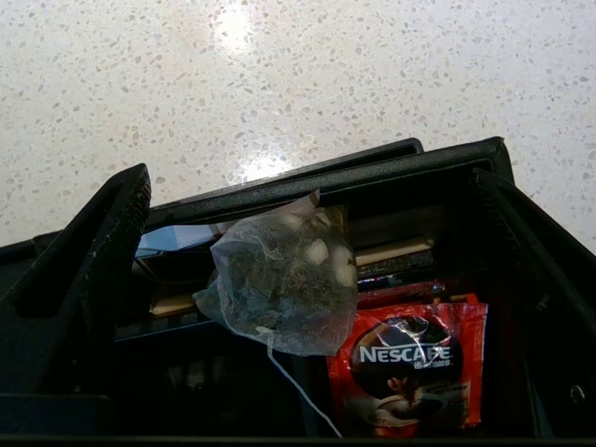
**Is the breadth of the tea bag @ (282, 292) smaller than 100 millimeters? Answer yes or no.**
yes

**What is the direct line distance between the black organizer box @ (452, 164) and the tea bag @ (282, 292)? A rough figure will do.**
70 millimeters

**Compute the depth of the black organizer box @ (452, 164) in camera coordinates. A rough figure will do.**
146 millimeters

